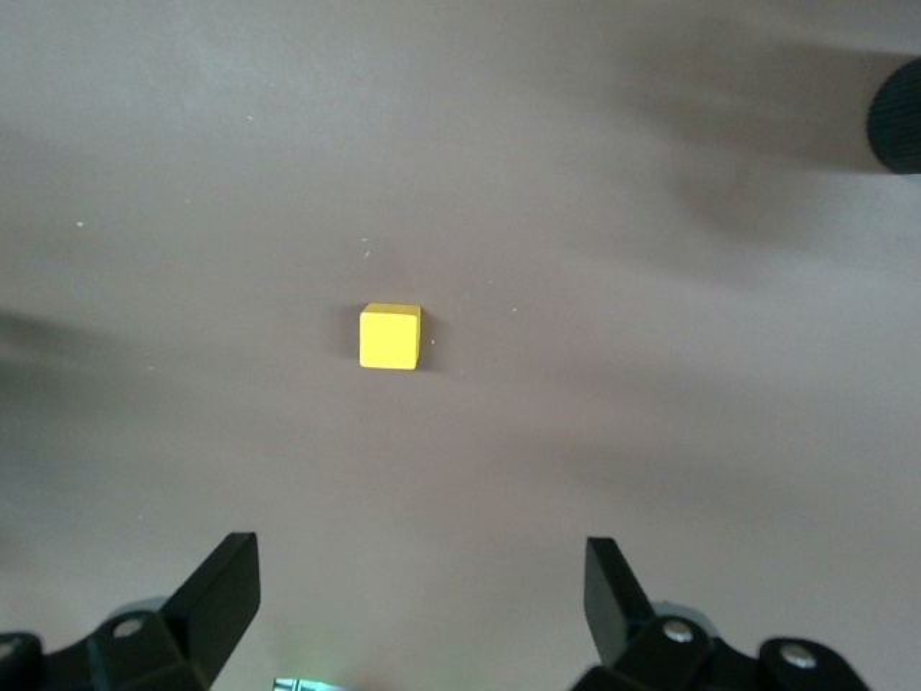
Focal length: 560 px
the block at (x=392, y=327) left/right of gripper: left
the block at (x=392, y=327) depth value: 19.0 in
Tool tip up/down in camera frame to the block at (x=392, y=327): up
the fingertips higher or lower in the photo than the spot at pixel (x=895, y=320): lower
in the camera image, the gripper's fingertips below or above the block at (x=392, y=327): below
